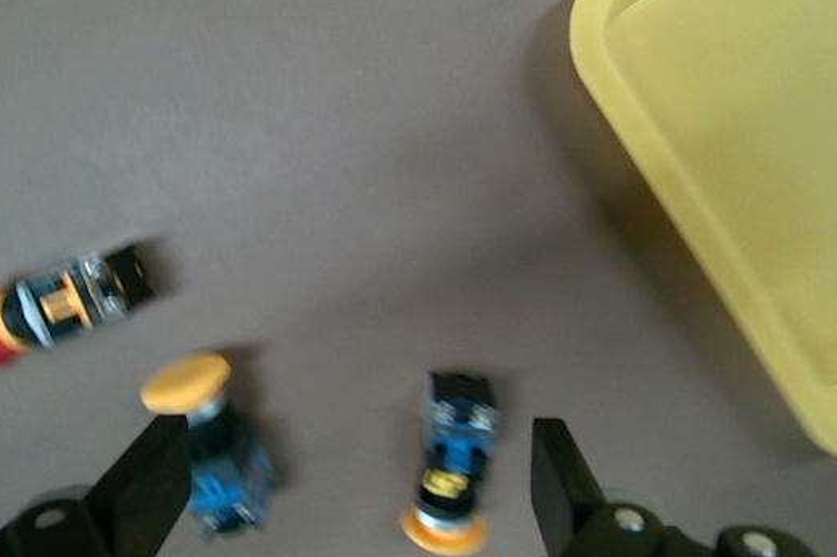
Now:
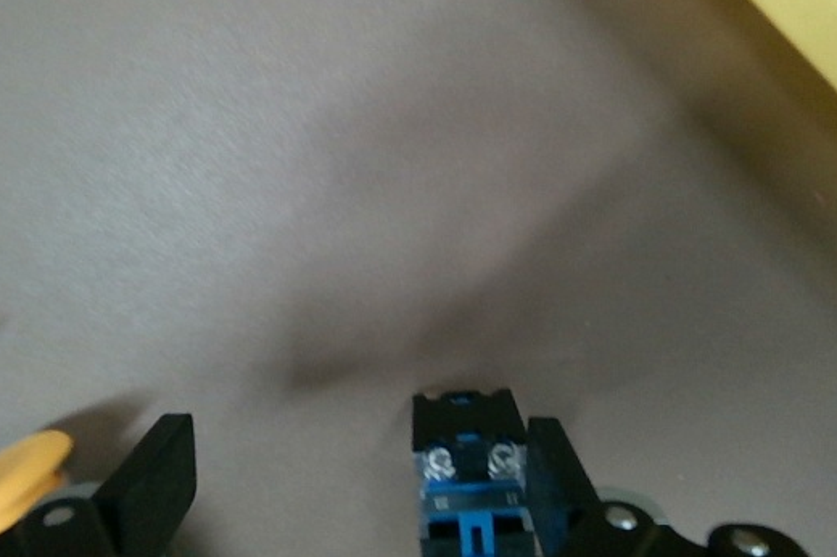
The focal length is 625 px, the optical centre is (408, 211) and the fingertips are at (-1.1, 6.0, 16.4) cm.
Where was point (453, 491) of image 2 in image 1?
[450, 427]
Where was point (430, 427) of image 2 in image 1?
[442, 391]
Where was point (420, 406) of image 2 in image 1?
[437, 380]
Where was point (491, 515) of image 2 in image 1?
[468, 443]
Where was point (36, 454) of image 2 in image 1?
[208, 370]
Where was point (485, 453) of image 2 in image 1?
[470, 408]
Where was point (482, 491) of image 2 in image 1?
[465, 429]
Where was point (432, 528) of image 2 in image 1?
[437, 447]
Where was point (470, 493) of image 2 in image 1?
[459, 429]
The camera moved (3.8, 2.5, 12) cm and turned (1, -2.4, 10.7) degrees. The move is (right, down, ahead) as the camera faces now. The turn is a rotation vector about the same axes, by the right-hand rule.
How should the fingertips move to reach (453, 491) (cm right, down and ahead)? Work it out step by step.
Same point in image 1: (450, 427)
Lens distortion: small
Without the rotation = (450, 427) rotated by (-1, 2.4, -10.7) degrees = (517, 426)
Parallax in y = 426 - 491 = -65 px
Pixels from centre = 426 - 211 = 215 px
Depth = (focal length × move down - pixels from centre × move ahead) / parallax = (625 × 2.5 - 215 × 12) / (-65) = (1562.5 - 2580) / (-65) = -1017.5 / (-65) = 15.7 cm
Right of the camera = (x - centre x) × depth / focal length = (453 - 408) × 15.7 / 625 = 1.1 cm
Down from the camera = (y - centre y) × depth / focal length = (491 - 211) × 15.7 / 625 = 7.0 cm
Offset = (right, down, depth) - fingertips = (1.1, 7.0, 15.7) - (-1.1, 6.0, 16.4) = (2.2, 1.0, -0.7) cm
Between the fingers? maybe
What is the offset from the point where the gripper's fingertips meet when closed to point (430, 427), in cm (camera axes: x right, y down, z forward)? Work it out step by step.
Same point in image 1: (442, 391)
Lens distortion: small
Without the rotation = (442, 391) rotated by (-1, 2.4, -10.7) degrees = (503, 392)
Parallax in x = 503 - 430 = 73 px
Pixels from centre = 503 - 408 = 95 px
Depth = (focal length × move right - pixels from centre × move ahead) / parallax = (625 × 3.8 - 95 × 12) / 73 = (2375 - 1140) / 73 = 1235 / 73 = 16.9 cm
Right of the camera = (x - centre x) × depth / focal length = (430 - 408) × 16.9 / 625 = 0.6 cm
Down from the camera = (y - centre y) × depth / focal length = (427 - 211) × 16.9 / 625 = 5.8 cm
Offset = (right, down, depth) - fingertips = (0.6, 5.8, 16.9) - (-1.1, 6.0, 16.4) = (1.7, -0.2, 0.5) cm
Between the fingers? maybe
